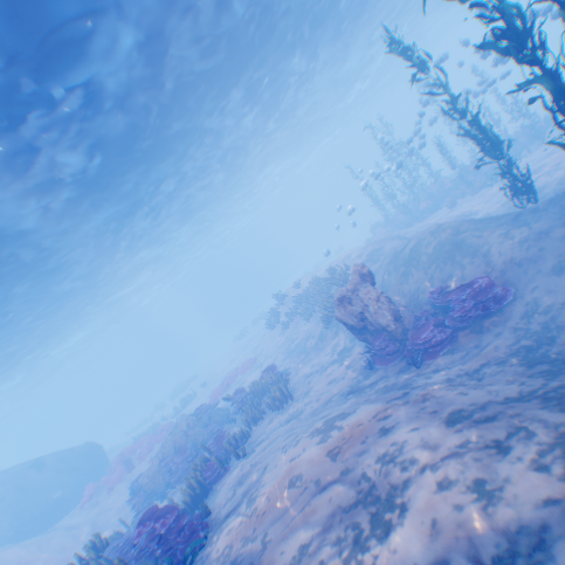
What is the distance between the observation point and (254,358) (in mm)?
28351

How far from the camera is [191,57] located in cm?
1505

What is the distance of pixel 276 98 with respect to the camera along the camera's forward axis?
26.0 metres

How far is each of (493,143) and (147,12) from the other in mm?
10567

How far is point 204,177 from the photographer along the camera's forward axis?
92.9ft

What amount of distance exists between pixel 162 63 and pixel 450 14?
4572 cm

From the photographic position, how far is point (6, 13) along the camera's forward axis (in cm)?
858

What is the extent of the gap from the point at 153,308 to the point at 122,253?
46.7m

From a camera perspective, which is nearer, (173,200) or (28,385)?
(173,200)

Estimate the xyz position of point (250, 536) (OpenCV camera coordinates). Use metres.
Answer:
(-0.54, 4.33, 6.01)

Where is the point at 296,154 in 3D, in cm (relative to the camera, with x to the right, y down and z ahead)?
(168, -1567, 4829)

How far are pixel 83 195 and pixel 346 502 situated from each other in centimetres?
1749

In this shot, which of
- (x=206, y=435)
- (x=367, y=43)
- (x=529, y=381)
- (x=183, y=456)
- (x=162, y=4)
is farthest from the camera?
(x=367, y=43)

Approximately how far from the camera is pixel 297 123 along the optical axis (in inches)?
1399

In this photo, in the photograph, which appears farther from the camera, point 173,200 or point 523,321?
point 173,200

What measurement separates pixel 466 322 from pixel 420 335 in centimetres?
115

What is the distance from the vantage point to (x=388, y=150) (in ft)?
81.8

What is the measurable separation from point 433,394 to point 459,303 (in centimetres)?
401

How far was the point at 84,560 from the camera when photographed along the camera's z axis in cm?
1008

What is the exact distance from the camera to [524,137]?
924 inches

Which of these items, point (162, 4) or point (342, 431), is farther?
point (162, 4)

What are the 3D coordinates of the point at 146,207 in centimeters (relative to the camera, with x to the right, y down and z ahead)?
(-889, -476, 2472)

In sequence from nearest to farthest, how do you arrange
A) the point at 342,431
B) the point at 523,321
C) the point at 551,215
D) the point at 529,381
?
the point at 529,381
the point at 342,431
the point at 523,321
the point at 551,215
